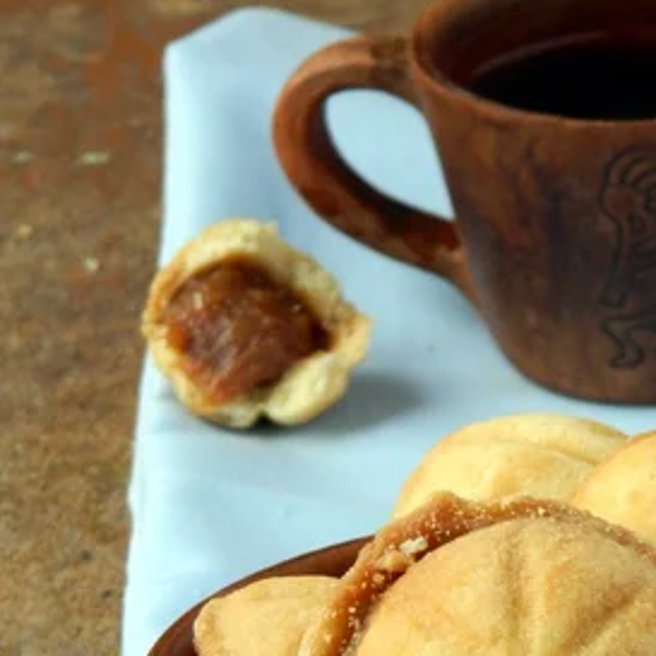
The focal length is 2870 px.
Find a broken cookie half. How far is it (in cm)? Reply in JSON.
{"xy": [251, 328], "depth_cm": 54.0}
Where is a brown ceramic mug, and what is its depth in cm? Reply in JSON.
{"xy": [606, 191], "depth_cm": 52.3}
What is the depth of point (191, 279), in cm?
54.3
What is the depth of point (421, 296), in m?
0.59
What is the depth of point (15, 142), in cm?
68.7
